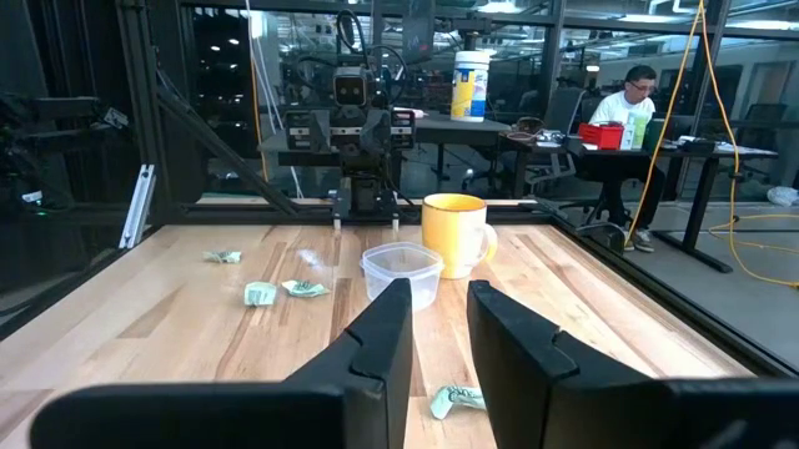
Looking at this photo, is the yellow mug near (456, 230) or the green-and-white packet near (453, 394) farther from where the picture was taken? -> the yellow mug
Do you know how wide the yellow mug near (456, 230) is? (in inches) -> 3.8 in
